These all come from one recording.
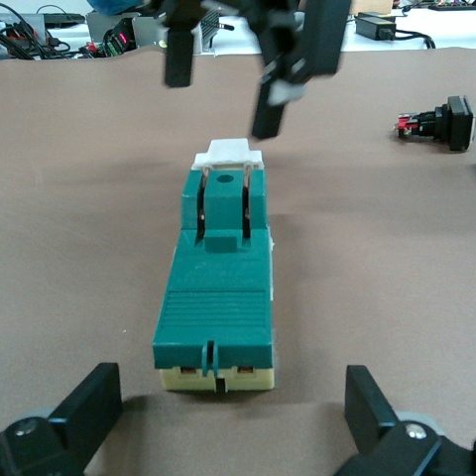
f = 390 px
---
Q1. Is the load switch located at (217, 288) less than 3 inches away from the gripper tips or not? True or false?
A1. true

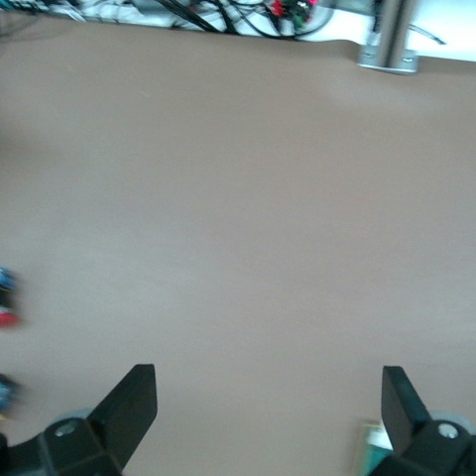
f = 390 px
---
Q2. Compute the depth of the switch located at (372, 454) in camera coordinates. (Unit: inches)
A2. It's roughly 16.2 inches from the lens.

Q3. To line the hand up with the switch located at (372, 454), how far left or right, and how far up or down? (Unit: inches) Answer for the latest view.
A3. 3.8 inches right and 7.4 inches down in the gripper's frame.

